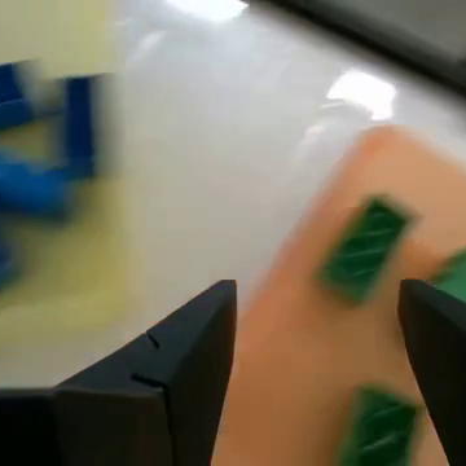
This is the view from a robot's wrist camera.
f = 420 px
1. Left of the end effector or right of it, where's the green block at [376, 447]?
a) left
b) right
b) right
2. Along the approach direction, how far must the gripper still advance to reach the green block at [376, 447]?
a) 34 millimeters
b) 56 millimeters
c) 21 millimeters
b) 56 millimeters
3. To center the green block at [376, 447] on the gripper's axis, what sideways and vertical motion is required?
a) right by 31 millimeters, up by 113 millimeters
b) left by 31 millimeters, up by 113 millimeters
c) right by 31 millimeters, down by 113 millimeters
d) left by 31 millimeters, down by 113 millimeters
c) right by 31 millimeters, down by 113 millimeters
